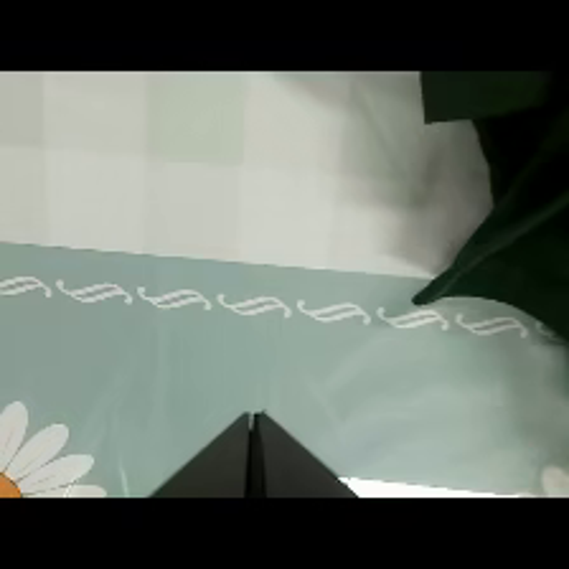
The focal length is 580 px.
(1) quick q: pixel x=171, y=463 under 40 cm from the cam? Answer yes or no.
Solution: yes
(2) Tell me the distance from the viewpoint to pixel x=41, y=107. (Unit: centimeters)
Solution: 25.1
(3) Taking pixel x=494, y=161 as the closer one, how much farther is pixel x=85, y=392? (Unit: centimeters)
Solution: 4.6
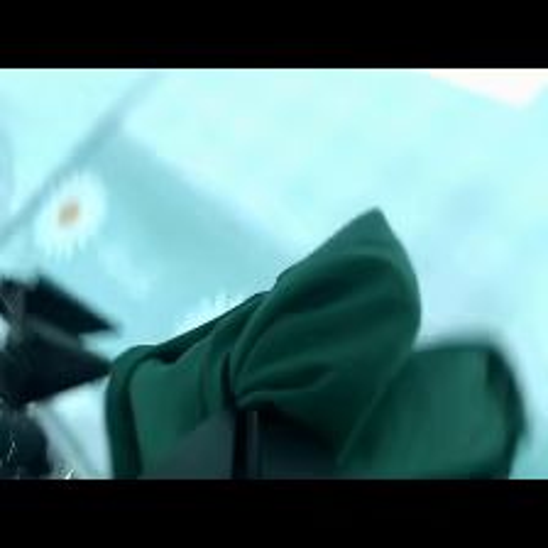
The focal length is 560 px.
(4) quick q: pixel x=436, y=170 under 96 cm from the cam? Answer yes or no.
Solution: yes
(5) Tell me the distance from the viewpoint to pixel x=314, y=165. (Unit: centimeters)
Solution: 59.6
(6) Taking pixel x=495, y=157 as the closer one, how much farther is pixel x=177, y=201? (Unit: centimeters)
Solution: 15.9
